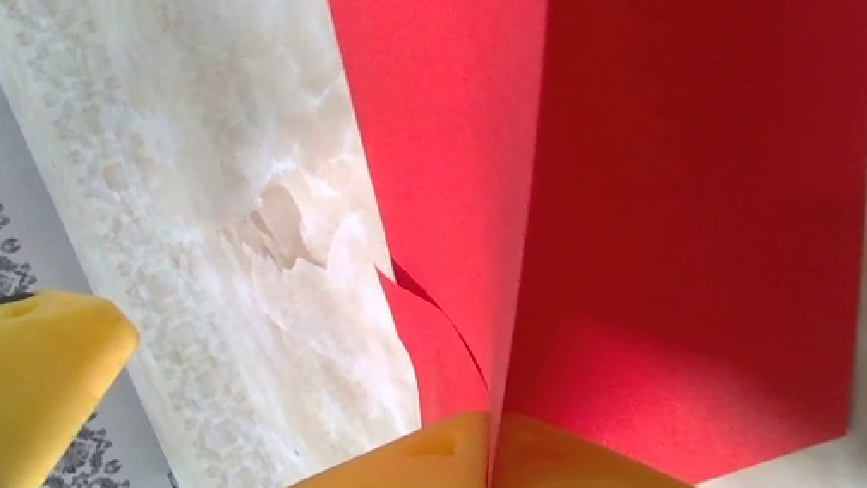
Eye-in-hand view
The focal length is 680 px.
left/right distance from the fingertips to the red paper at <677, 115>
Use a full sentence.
For the fingers to line up with the red paper at <677, 115>, the hand should shift 22 mm to the right.
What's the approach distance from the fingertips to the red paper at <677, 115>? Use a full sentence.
Only counting the approach direction, the red paper at <677, 115> is forward of the fingertip plane by 9 mm.
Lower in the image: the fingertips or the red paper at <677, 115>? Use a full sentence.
The fingertips are lower in the image.
